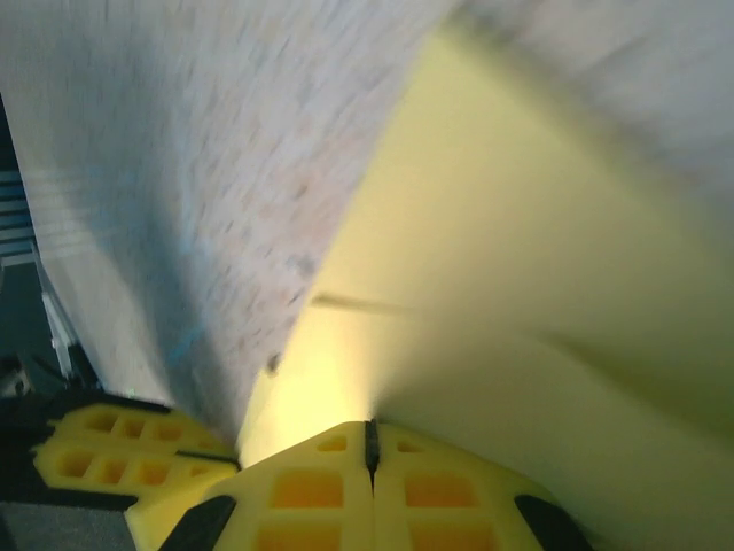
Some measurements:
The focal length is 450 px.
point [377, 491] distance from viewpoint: 2.5 inches
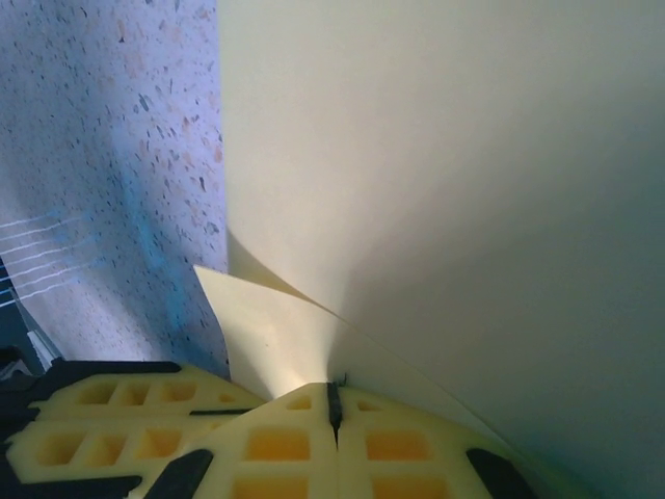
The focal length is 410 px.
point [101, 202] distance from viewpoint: 6.4 inches
